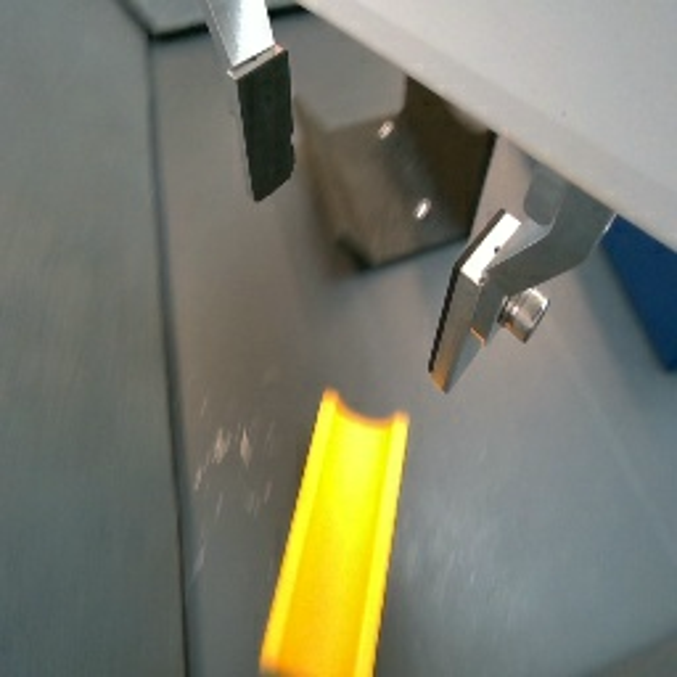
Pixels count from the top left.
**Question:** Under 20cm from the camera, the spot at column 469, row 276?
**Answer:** yep

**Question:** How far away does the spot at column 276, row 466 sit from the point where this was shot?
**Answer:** 23.8cm from the camera.

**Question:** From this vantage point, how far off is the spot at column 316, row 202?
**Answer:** 32.9cm or so.

